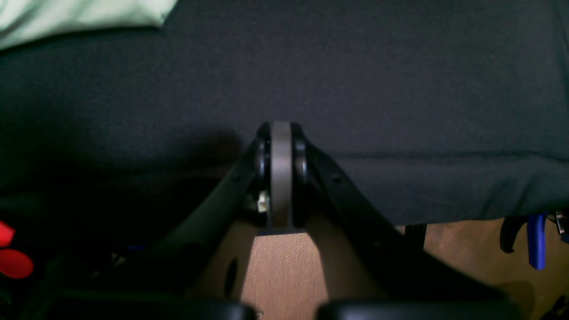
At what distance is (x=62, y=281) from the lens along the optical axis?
142mm

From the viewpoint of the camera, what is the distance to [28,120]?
13.0 cm

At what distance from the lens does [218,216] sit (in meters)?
0.067

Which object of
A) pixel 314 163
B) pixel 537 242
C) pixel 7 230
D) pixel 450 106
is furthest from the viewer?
pixel 537 242

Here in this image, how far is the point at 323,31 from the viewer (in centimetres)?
15.8

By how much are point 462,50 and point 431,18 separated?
0.038m

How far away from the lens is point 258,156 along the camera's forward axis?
0.303ft

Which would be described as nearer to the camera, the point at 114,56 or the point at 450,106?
the point at 114,56

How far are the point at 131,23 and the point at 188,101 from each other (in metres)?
0.049

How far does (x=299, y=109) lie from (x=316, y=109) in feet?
0.039

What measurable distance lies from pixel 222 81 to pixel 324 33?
0.073m

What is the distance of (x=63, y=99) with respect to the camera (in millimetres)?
132

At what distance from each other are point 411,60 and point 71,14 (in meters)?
0.208

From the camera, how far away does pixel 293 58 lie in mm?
157

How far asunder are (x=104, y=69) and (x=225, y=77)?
0.066 meters

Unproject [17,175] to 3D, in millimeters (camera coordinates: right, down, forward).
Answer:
(-151, 9, 134)

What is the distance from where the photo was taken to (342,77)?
16.8cm

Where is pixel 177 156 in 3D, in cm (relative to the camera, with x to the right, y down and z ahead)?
(-6.8, -0.2, 15.2)

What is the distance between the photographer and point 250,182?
0.269 feet

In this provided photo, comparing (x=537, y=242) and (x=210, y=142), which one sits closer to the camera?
(x=210, y=142)

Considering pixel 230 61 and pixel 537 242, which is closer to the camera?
pixel 230 61

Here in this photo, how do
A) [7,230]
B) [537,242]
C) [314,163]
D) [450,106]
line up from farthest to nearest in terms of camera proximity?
1. [537,242]
2. [450,106]
3. [7,230]
4. [314,163]

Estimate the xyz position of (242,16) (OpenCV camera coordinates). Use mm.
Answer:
(-26, -86, 146)
